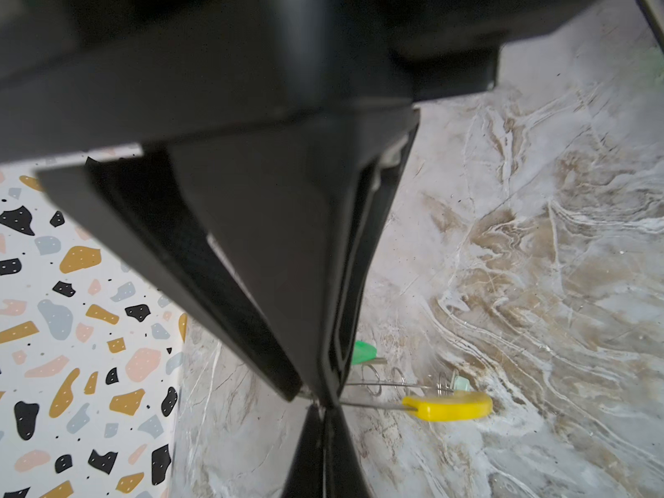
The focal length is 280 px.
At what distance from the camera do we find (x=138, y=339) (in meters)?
0.51

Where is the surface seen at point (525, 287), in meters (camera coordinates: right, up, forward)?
(0.178, -0.034, 0.263)

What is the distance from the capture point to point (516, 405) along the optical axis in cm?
24.3

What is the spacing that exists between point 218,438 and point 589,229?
0.54m

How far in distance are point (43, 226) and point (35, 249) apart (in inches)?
1.47

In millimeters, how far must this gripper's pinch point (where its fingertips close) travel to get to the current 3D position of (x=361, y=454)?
267

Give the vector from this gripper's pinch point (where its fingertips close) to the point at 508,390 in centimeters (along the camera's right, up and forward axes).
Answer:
(16.1, -6.3, 15.7)

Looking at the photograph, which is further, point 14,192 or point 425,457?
point 14,192

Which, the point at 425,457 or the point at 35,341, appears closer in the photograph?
the point at 425,457

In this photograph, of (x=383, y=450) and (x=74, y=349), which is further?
(x=74, y=349)

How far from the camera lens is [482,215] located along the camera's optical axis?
300 mm

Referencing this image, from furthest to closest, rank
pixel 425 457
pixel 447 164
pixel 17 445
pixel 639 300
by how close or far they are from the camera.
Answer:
pixel 17 445
pixel 447 164
pixel 425 457
pixel 639 300

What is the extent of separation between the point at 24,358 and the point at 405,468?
1.792 ft

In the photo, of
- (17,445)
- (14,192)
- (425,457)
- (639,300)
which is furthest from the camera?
(14,192)

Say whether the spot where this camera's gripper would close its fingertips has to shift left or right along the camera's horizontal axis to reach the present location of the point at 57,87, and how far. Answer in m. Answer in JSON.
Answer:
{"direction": "left", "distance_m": 0.029}

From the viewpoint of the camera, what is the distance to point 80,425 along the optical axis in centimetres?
41.8

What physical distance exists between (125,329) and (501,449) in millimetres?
595

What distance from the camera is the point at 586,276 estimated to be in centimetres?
24.2

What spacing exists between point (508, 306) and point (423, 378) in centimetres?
10.5

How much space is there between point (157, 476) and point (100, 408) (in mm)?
163

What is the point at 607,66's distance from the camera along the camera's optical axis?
10.82 inches

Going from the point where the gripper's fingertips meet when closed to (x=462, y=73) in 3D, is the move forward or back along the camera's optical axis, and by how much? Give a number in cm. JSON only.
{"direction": "back", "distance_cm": 3.4}

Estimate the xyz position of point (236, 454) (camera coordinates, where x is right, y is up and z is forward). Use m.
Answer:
(-0.144, -0.289, 0.400)

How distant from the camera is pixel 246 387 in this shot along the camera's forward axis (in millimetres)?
423

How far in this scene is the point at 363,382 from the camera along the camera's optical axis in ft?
1.06

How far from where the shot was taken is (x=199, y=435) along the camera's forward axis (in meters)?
0.45

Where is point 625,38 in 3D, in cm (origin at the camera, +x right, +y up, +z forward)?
(26.5, 17.8, 27.3)
